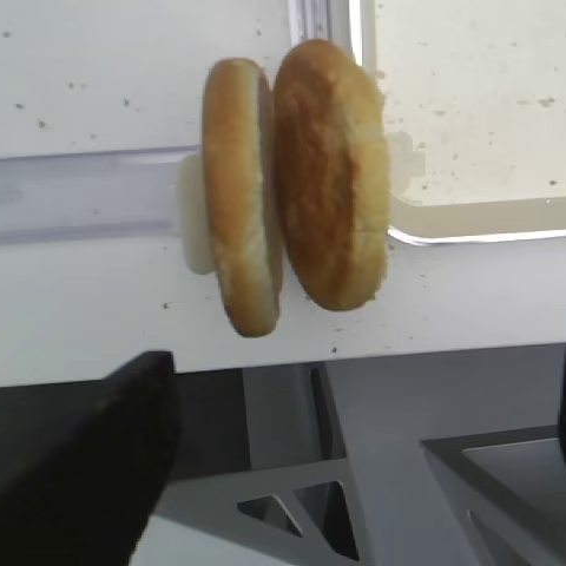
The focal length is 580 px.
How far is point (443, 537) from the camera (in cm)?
42.9
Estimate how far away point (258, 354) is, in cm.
26.2
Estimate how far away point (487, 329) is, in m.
0.269
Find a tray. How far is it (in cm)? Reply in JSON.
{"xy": [519, 218], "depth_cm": 23.6}
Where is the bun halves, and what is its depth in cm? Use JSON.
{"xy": [301, 189], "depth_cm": 19.8}
